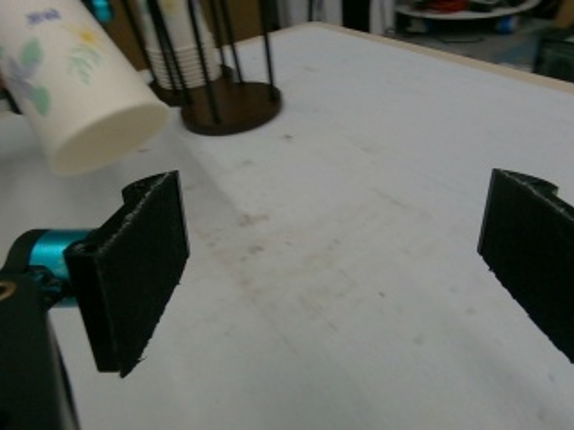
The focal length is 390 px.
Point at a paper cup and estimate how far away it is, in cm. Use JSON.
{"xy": [92, 110], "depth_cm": 18.2}
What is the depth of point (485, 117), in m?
0.347
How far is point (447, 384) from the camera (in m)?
0.168
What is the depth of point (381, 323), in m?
0.196
